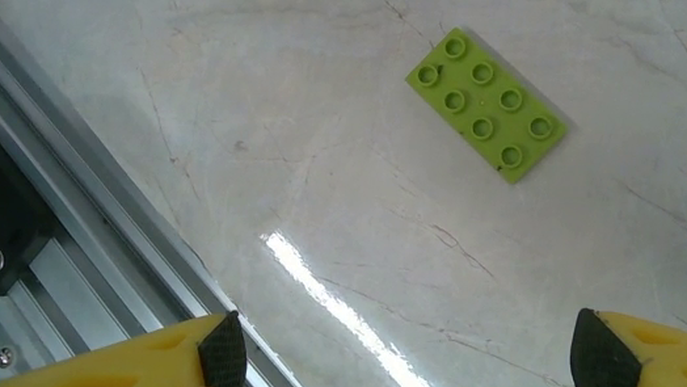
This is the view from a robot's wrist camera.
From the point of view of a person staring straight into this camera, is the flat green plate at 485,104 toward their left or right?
left
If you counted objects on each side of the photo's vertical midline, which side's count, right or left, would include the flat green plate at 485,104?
right
